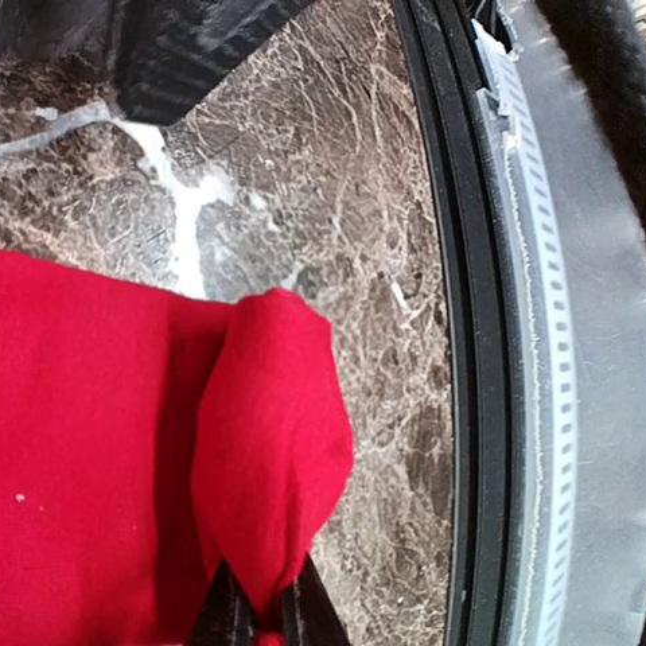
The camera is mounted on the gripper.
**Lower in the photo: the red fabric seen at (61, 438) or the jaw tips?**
the jaw tips

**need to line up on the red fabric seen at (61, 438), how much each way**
1.5in left / 1.3in up

